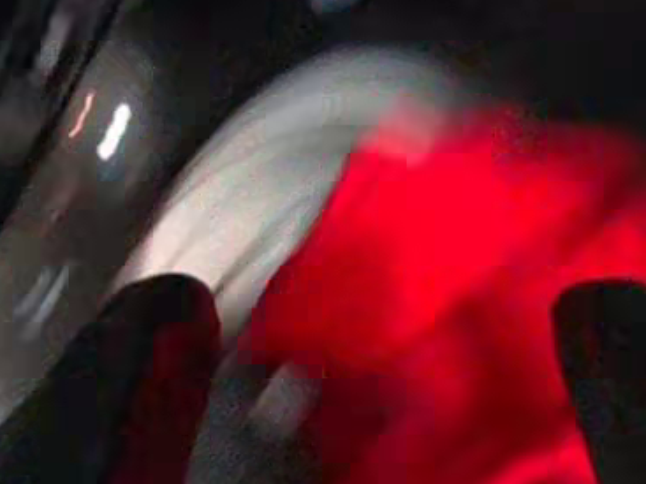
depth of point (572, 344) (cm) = 9.5
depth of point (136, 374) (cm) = 6.9
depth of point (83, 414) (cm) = 6.9
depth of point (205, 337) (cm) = 8.9
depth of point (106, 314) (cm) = 8.9
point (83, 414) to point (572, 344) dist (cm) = 6.2
